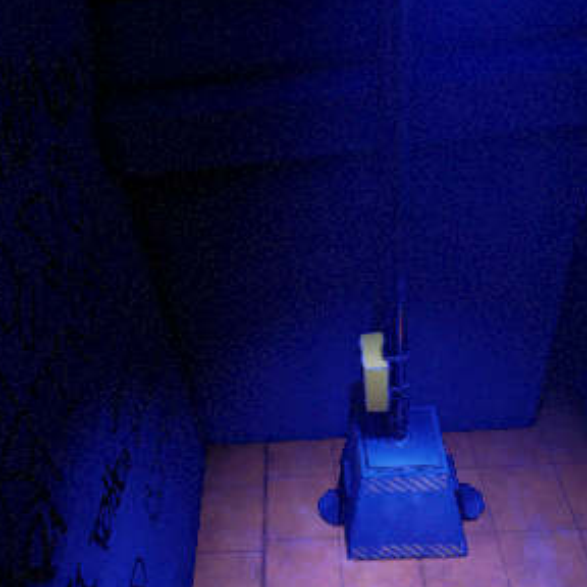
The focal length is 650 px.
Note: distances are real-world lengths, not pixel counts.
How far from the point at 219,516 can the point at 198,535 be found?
264 mm

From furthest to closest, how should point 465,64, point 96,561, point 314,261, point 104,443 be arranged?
1. point 314,261
2. point 465,64
3. point 104,443
4. point 96,561

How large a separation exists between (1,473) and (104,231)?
199cm

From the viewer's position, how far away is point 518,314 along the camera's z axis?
5840 millimetres

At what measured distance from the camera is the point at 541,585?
5.62 metres

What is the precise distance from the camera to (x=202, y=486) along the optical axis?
6613 mm

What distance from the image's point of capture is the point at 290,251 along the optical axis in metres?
5.36

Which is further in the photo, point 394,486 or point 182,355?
point 182,355

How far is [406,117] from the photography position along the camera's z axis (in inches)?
146

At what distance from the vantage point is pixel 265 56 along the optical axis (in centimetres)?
440

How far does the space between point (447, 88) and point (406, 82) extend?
29.4 inches

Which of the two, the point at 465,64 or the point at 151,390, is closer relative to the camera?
the point at 465,64

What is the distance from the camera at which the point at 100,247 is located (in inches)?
165

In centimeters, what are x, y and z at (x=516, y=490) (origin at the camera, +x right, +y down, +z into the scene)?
(208, 186, 632)

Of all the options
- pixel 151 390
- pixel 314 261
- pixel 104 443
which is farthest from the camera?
pixel 314 261

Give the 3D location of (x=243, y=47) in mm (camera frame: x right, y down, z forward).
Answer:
(-353, -1654, 4406)

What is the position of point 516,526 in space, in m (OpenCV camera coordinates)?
(1.99, 2.11, 6.03)

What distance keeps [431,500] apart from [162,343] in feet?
8.57

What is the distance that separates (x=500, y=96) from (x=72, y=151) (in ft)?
8.83

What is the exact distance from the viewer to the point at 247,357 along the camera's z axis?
6.15 metres

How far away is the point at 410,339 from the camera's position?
602 centimetres

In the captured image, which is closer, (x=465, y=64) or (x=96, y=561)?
(x=96, y=561)

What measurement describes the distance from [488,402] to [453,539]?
1449mm
